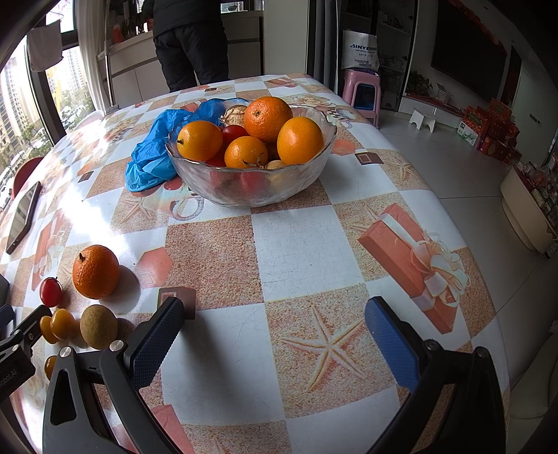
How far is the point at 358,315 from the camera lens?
10.8cm

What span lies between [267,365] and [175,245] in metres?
0.097

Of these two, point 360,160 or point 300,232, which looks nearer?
point 300,232

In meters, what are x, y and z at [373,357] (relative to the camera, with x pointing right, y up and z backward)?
(0.054, -0.064, -0.094)

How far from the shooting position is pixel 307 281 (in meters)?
0.122

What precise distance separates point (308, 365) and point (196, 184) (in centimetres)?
12.3

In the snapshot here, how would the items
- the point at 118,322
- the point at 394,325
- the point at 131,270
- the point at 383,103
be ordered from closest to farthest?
the point at 394,325 < the point at 118,322 < the point at 131,270 < the point at 383,103

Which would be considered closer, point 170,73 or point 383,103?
point 170,73

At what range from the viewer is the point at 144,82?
963mm

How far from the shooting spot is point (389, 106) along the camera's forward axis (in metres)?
1.593

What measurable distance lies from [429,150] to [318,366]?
1936mm

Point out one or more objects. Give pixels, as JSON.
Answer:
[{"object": "glass bowl", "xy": [251, 189]}]

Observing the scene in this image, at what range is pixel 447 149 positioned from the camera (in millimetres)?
1397

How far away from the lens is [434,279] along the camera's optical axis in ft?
0.373

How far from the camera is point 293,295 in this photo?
11.7 cm

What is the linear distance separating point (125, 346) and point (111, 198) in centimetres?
17.2

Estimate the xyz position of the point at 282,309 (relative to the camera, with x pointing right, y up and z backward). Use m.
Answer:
(0.005, -0.039, -0.112)

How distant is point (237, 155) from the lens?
0.142m
